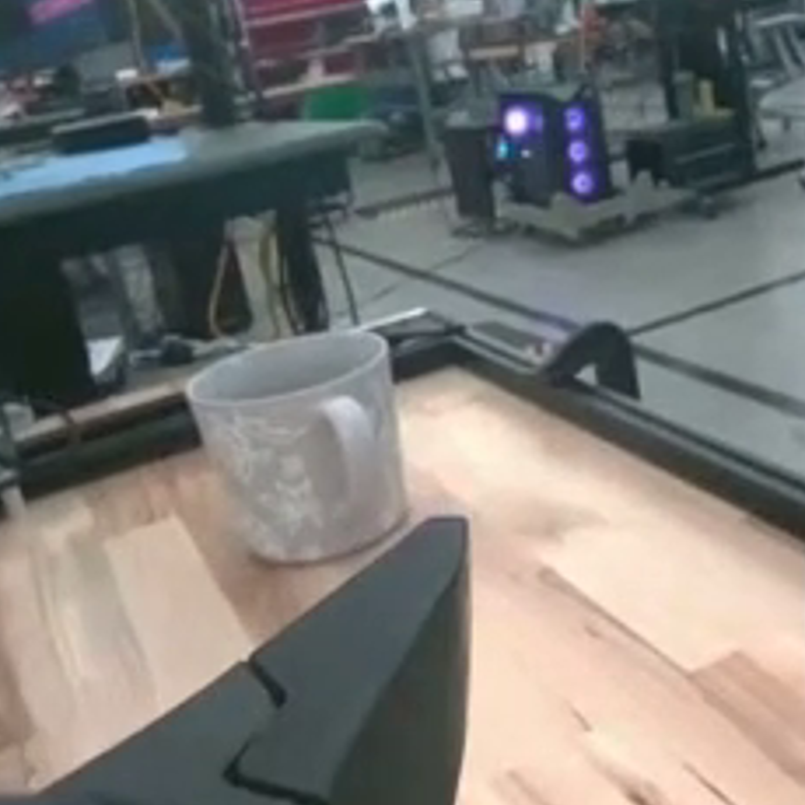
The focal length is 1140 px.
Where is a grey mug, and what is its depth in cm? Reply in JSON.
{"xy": [299, 439], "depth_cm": 53.9}
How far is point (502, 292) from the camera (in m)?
4.188
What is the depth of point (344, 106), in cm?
534.0
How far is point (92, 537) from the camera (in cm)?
64.4
